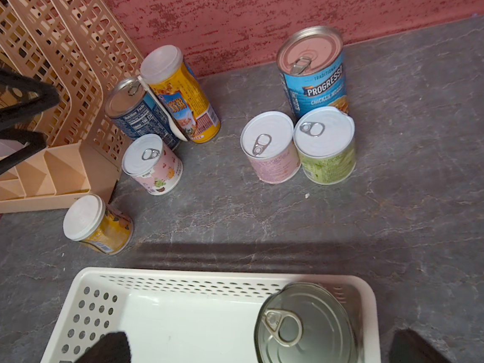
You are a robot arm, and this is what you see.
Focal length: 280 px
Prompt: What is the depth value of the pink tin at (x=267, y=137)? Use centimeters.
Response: 38.4cm

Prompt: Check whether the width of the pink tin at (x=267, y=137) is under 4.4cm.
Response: no

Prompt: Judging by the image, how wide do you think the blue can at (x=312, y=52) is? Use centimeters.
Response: 7.6cm

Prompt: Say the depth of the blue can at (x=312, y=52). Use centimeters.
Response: 36.3cm

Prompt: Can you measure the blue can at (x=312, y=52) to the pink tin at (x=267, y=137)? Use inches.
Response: 4.5in

